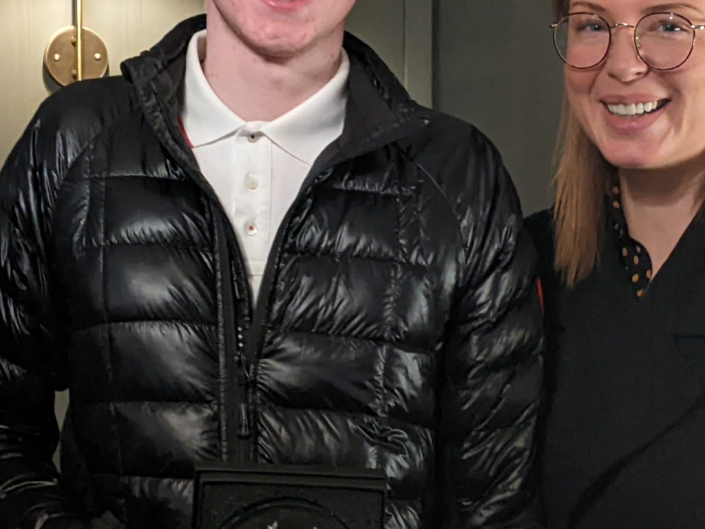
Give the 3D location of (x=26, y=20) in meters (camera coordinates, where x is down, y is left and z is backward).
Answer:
(-0.60, 0.80, -3.14)

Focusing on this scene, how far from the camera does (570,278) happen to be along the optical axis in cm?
153

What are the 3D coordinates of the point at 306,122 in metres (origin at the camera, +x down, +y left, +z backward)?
(-0.16, 0.05, -1.50)

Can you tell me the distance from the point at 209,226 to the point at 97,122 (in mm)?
187

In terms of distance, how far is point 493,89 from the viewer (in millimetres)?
1892

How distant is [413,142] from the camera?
1.53m

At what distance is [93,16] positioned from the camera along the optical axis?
3184 millimetres

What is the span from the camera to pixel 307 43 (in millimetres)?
1438

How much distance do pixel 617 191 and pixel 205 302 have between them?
0.47m

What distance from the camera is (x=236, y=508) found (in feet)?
4.12

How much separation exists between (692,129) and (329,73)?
1.37ft

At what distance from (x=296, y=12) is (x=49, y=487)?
2.04 ft

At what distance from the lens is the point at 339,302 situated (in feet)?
4.76

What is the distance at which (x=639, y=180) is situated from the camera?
1426mm

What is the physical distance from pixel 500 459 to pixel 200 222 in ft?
1.43

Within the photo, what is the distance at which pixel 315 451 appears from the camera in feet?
4.73

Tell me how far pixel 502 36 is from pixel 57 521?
92cm

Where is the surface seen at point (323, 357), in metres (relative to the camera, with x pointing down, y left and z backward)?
(0.10, 0.03, -1.44)
